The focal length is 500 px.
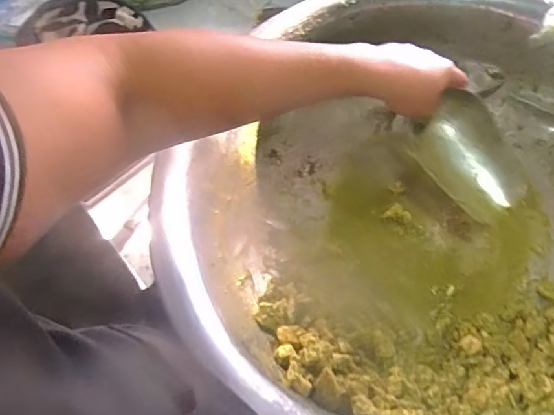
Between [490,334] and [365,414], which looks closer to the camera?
[365,414]

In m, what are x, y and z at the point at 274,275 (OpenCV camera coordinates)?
(0.001, 0.075, 0.596)

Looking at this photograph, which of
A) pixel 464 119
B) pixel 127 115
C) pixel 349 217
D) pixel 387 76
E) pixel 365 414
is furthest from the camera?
pixel 349 217

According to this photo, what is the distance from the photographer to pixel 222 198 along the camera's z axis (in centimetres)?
57.3

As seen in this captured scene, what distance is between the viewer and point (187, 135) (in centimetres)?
36.5

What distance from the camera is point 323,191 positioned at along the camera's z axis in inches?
25.71

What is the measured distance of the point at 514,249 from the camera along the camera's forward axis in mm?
572

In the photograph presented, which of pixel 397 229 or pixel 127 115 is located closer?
pixel 127 115

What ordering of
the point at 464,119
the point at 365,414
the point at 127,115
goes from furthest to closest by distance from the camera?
the point at 464,119, the point at 365,414, the point at 127,115

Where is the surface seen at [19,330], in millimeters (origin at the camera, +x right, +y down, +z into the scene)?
(-95, 45, 216)

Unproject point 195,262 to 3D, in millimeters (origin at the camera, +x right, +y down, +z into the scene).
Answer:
(-68, 46, 469)

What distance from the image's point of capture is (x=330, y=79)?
0.369 metres

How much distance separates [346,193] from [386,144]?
8.9cm

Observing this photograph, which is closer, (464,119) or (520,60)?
(464,119)

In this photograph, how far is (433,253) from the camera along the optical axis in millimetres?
582

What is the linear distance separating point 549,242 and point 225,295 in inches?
15.12

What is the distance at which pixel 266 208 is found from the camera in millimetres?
633

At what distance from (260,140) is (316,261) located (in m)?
0.165

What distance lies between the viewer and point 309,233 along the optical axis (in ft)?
2.066

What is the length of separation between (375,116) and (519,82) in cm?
20.4

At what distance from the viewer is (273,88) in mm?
366

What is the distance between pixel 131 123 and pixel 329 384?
0.870 feet

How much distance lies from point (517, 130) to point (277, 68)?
43.3 centimetres
